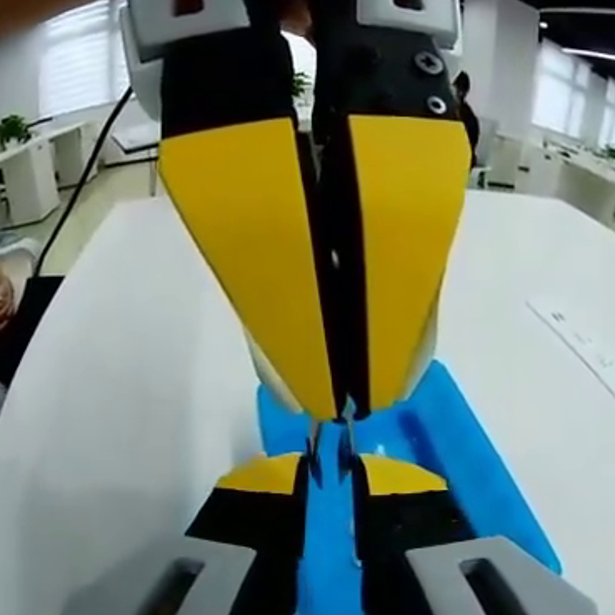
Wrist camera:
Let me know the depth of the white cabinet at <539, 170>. 261.3 cm
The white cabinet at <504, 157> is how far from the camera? 336.2 cm
